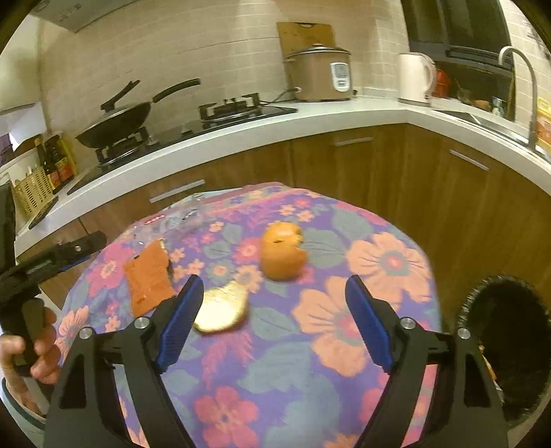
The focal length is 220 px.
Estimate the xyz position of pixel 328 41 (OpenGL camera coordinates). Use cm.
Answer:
(28.2, 97.4, -83.4)

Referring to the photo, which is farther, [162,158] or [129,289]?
[162,158]

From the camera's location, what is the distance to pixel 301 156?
0.554 metres

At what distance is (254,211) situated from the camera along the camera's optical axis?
36.8cm

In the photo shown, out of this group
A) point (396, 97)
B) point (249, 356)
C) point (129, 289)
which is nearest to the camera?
point (249, 356)

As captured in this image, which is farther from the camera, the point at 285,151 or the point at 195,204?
the point at 285,151

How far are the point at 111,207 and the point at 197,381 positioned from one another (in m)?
0.464

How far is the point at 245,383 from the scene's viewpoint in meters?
0.156

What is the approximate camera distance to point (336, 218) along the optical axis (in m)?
0.313

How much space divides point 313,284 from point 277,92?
1018mm

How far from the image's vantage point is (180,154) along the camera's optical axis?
16.90 inches

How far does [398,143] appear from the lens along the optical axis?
0.643 metres

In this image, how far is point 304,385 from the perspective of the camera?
0.147 m

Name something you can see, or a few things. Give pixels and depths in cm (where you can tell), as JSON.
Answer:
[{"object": "sink tap", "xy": [533, 100]}, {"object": "black-lined trash bin", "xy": [509, 347]}, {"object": "orange snack wrapper", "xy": [148, 276], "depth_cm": 25.8}, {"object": "orange peel", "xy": [283, 250], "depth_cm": 23.0}, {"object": "rice cooker", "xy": [319, 74], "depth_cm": 68.0}, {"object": "curved white counter", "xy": [241, 129], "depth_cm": 46.0}]

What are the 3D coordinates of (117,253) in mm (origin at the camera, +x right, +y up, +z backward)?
(-314, -59, -346)

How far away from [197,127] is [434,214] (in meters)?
0.846

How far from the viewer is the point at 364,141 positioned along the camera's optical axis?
59.2 centimetres

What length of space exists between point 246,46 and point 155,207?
0.864 m
